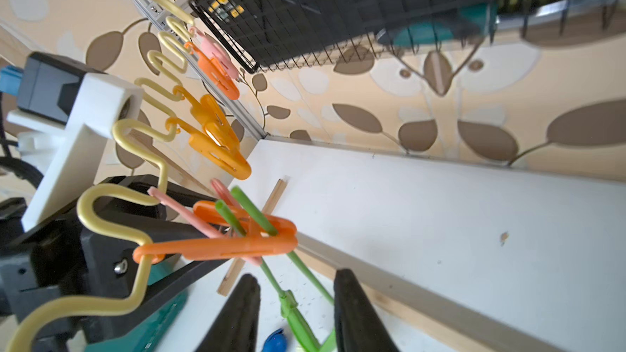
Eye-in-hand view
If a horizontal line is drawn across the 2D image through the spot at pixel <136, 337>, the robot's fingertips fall above it.
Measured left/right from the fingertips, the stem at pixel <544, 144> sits 331 mm right.
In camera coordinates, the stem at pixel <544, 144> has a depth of 313 mm.
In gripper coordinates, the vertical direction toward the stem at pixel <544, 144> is down.
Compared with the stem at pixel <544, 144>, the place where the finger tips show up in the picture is lower.
